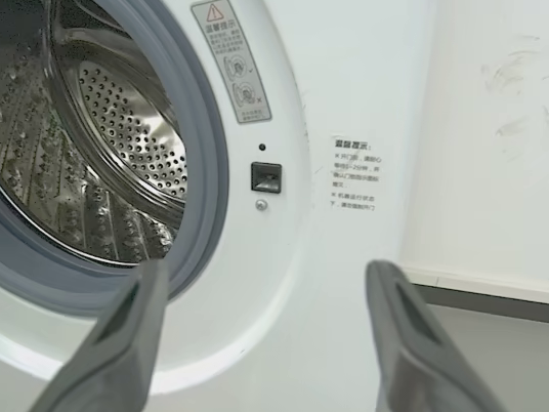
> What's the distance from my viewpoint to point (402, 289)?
Point (402, 289) sits about 10.0 centimeters away.
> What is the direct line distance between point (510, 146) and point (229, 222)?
approx 65.9 centimeters
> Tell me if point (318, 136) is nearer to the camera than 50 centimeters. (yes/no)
Yes
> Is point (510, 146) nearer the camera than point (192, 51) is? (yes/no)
No
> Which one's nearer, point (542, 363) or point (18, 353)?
Should be point (18, 353).
